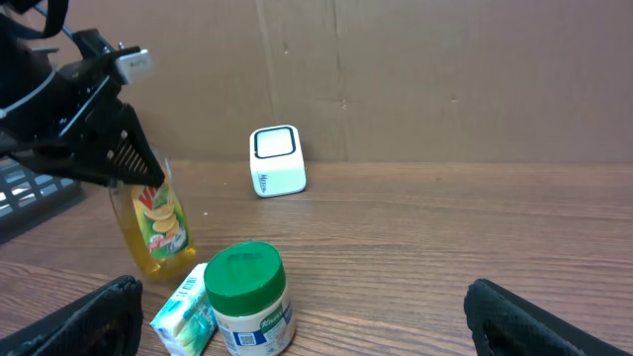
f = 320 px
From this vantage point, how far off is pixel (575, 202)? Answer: 0.431 metres or so.
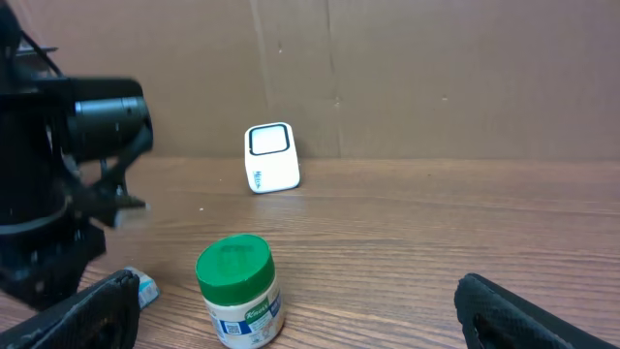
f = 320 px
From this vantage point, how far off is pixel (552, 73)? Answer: 0.479 metres or so.
